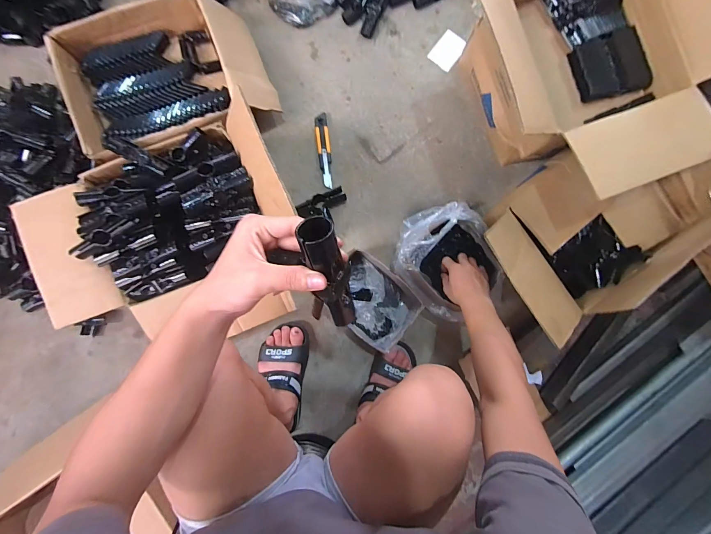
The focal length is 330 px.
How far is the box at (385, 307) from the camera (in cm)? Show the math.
Opposite edges: (348, 254), (421, 311)
Actual size across the line of sight ~ 21.3 cm
Size in the image = sqrt((421 - 348)**2 + (311 - 254)**2) = 93 px
Distance = focal length * actual size / size in the image = 330 * 21.3 / 93 = 75.6 cm
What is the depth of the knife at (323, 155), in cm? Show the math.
Opposite edges: (319, 114), (328, 189)
Actual size across the line of sight ~ 19.0 cm
Size in the image = sqrt((328 - 319)**2 + (189 - 114)**2) = 76 px
Distance = focal length * actual size / size in the image = 330 * 19.0 / 76 = 82.5 cm
